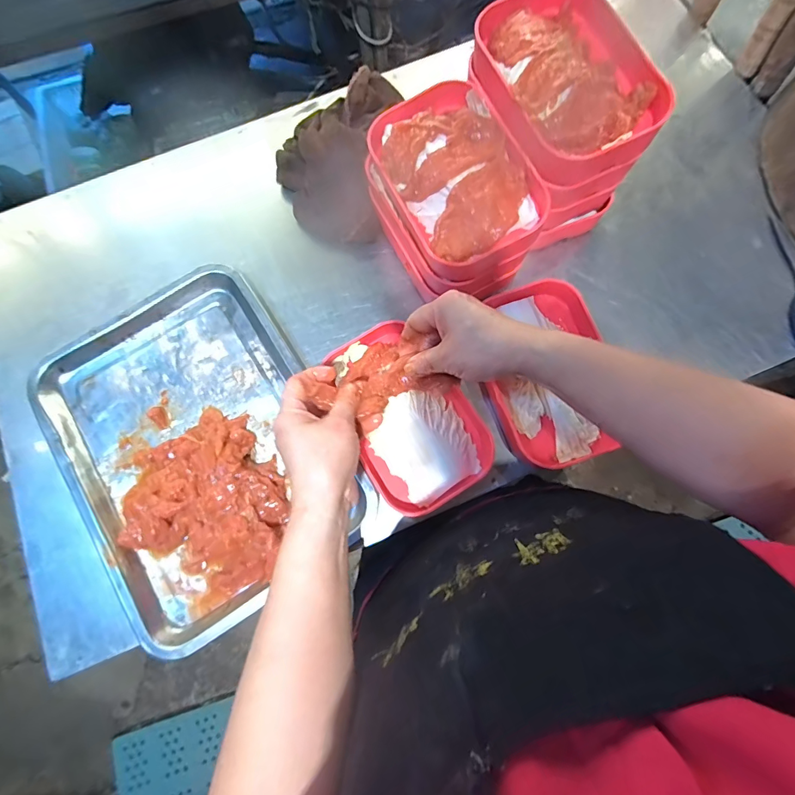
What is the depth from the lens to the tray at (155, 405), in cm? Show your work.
Opposite edges: (127, 312), (260, 605)
Physical size across the view ≈ 33.8 cm
Apparent size = √((260 - 127)² + (605 - 312)²) = 322 px
Focal length ≈ 410 px
Distance from the camera = focal length · physical size / apparent size = 410 · 33.8 / 322 = 43.0 cm
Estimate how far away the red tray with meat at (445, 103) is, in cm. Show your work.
Opposite edges: (412, 97), (511, 261)
Physical size across the view ≈ 18.7 cm
Apparent size = √((511 - 412)² + (261 - 97)²) = 192 px
Distance from the camera = focal length · physical size / apparent size = 410 · 18.7 / 192 = 39.9 cm
